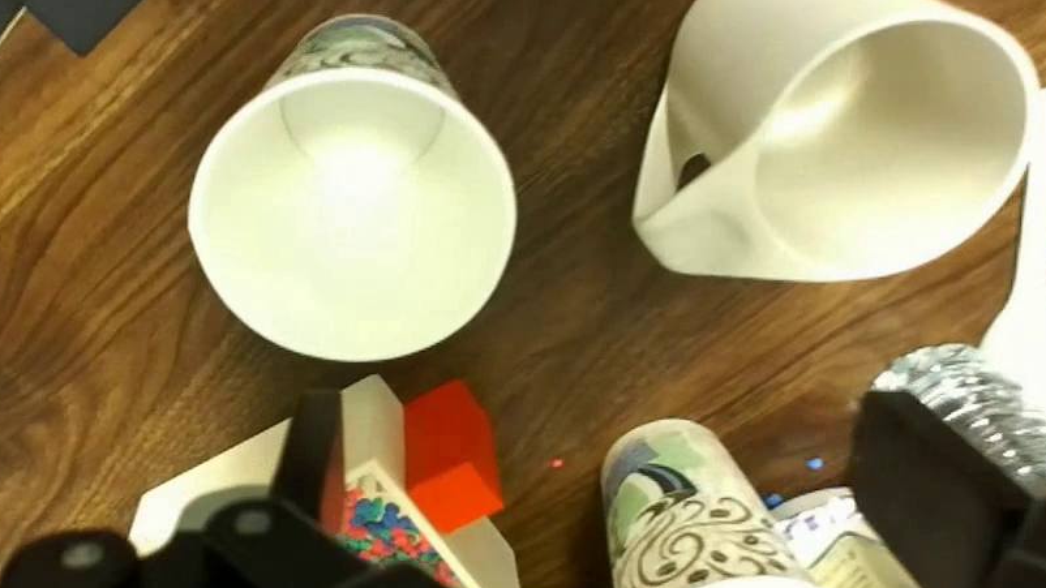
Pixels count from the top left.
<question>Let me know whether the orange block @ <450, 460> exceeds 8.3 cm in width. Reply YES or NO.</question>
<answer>NO.</answer>
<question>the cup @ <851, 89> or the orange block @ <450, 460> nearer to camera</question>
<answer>The cup.</answer>
